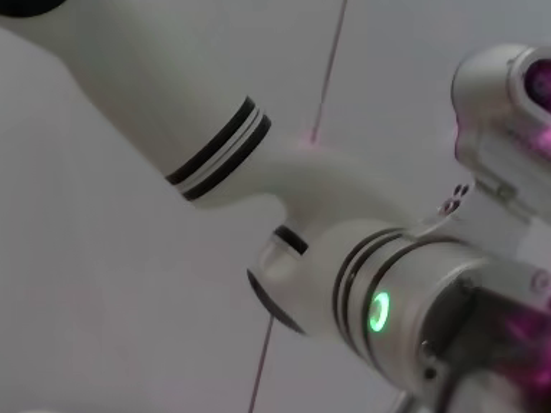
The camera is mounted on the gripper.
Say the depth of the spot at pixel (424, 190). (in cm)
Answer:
71.6 centimeters.
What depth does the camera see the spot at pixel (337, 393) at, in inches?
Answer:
28.5 inches.
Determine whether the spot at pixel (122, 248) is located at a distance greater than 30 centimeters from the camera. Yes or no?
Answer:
Yes.
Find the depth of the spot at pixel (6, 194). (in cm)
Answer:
66.6 centimeters.
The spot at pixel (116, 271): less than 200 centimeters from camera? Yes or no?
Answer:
Yes.
